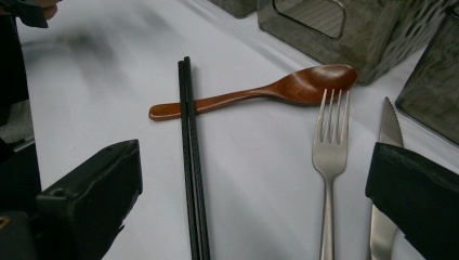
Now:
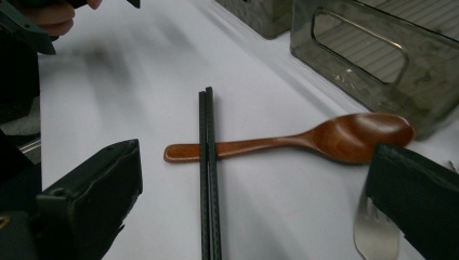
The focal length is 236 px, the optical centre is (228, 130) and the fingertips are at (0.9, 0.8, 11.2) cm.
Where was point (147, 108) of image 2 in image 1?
[132, 80]
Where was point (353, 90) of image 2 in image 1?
[311, 51]
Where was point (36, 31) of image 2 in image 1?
[31, 4]
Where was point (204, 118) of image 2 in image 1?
[183, 81]
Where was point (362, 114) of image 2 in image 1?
[316, 67]
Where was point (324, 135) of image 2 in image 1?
[287, 86]
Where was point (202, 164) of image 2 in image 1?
[183, 119]
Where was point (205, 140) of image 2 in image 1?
[184, 98]
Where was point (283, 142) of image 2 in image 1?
[252, 93]
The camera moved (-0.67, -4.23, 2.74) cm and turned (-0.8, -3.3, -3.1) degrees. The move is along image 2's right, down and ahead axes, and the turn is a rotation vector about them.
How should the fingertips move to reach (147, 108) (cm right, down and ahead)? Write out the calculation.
In image 1: (132, 80)
Lens distortion: small
Corrected for the turn = (132, 80) rotated by (0.8, 3.3, 3.1) degrees = (150, 73)
Shift in y = 73 - 108 = -35 px
Pixels from centre = 73 - 130 = -57 px
Depth = (focal length * move down - pixels from centre * move ahead) / shift = (236 * (-4.23) - (-57) * 2.74) / (-35) = (-998.28 - (-156.18)) / (-35) = -842.1 / (-35) = 24.1 cm
Right of the camera = (x - centre x) * depth / focal length = (147 - 228) * 24.1 / 236 = -8.3 cm
Down from the camera = (y - centre y) * depth / focal length = (108 - 130) * 24.1 / 236 = -2.2 cm
Offset = (right, down, depth) - fingertips = (-8.3, -2.2, 24.1) - (0.9, 0.8, 11.2) = (-9.2, -3.0, 12.9) cm
Between the fingers? no
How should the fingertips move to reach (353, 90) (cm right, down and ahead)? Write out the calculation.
In image 1: (311, 51)
Lens distortion: small
Corrected for the turn = (311, 51) rotated by (0.8, 3.3, 3.1) degrees = (331, 51)
Shift in y = 51 - 90 = -39 px
Pixels from centre = 51 - 130 = -79 px
Depth = (focal length * move down - pixels from centre * move ahead) / shift = (236 * (-4.23) - (-79) * 2.74) / (-39) = (-998.28 - (-216.46)) / (-39) = -781.82 / (-39) = 20.0 cm
Right of the camera = (x - centre x) * depth / focal length = (353 - 228) * 20.0 / 236 = 10.6 cm
Down from the camera = (y - centre y) * depth / focal length = (90 - 130) * 20.0 / 236 = -3.4 cm
Offset = (right, down, depth) - fingertips = (10.6, -3.4, 20.0) - (0.9, 0.8, 11.2) = (9.7, -4.2, 8.8) cm
Between the fingers? no
